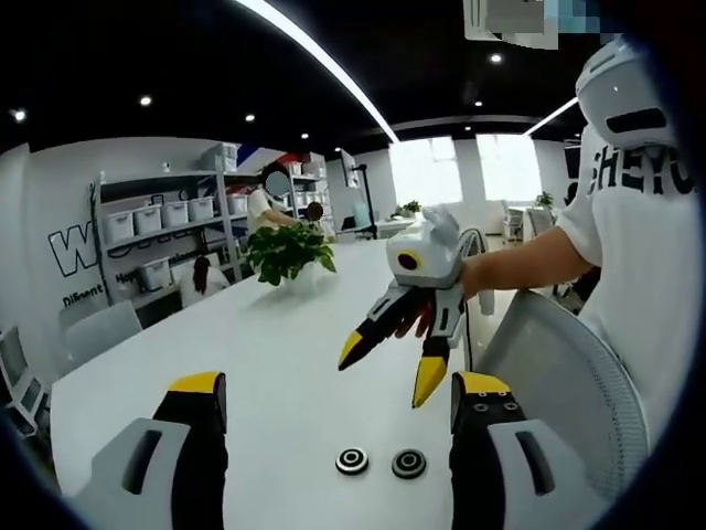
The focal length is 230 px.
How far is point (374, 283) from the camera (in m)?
0.935
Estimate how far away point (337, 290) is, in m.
0.925
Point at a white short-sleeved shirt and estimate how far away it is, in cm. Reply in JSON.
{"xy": [190, 293], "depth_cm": 184.9}
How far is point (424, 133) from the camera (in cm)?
489.0
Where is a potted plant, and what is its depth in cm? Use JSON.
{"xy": [285, 253], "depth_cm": 87.0}
